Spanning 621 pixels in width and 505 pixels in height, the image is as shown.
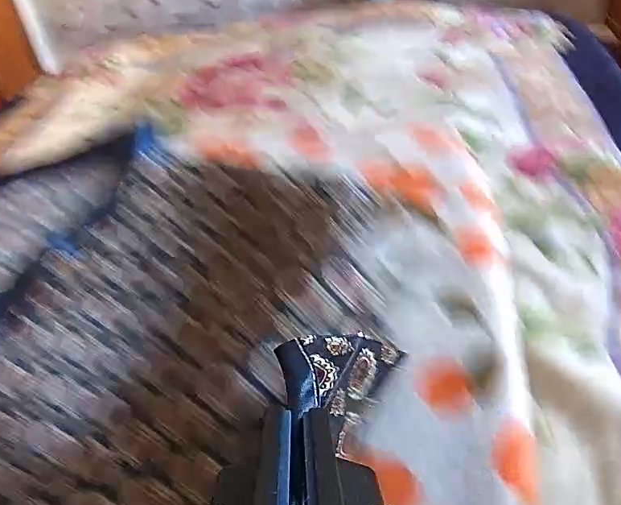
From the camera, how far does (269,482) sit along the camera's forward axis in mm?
83

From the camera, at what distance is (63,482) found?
138 mm

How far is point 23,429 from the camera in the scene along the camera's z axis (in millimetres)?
154

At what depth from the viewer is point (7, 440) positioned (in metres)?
0.150

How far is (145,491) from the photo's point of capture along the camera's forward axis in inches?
5.31

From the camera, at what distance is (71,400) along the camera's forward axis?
0.531ft

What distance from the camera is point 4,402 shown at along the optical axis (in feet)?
0.534
